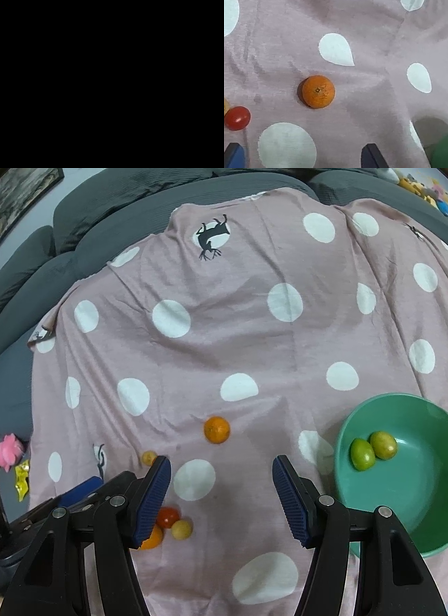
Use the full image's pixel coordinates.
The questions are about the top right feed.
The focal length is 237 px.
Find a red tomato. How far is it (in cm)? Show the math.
Position in the image: (237, 118)
Opposite edges: (227, 111), (247, 126)
Size in the image = sqrt((247 - 227)^2 + (126 - 111)^2) = 25 px
Real size ≈ 2.7 cm
Depth = focal length * real size / size in the image = 237 * 2.7 / 25 = 25.6 cm
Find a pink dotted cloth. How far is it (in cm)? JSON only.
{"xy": [267, 10], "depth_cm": 30.0}
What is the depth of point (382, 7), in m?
0.358
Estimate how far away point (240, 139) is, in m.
0.248
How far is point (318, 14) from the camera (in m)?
0.342
